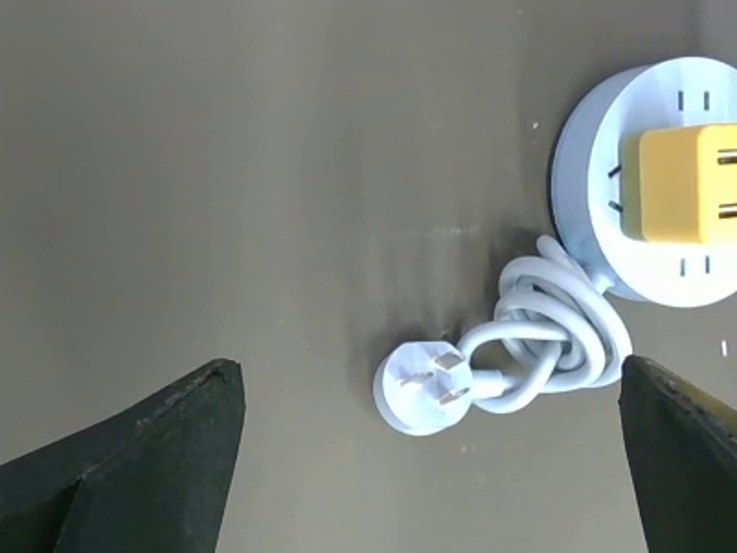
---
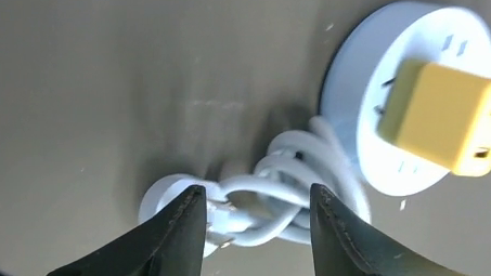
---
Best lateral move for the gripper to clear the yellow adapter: left.
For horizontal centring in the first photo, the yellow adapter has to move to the left.
